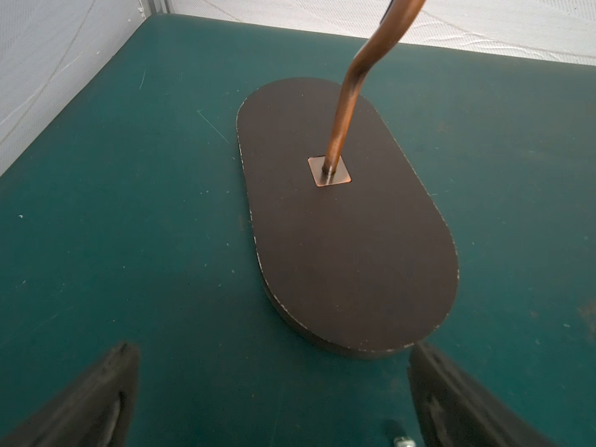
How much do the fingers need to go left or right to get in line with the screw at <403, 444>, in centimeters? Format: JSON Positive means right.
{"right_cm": 5.7}

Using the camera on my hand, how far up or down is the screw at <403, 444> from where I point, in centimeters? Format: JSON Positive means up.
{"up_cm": -5.9}

